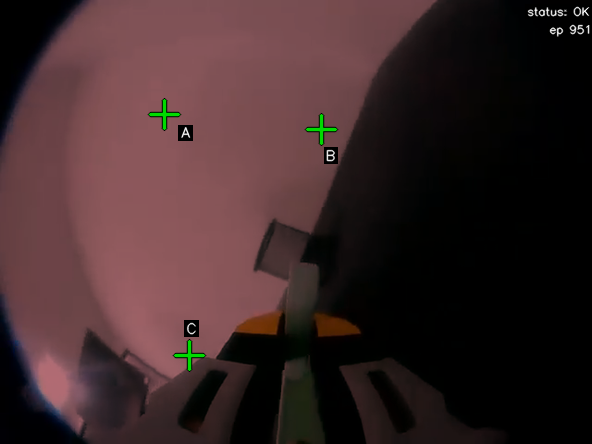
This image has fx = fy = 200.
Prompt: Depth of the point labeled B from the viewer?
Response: About 0.461 meters.

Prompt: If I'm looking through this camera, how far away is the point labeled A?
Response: About 0.450 meters.

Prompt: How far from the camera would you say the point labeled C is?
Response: About 1.003 meters.

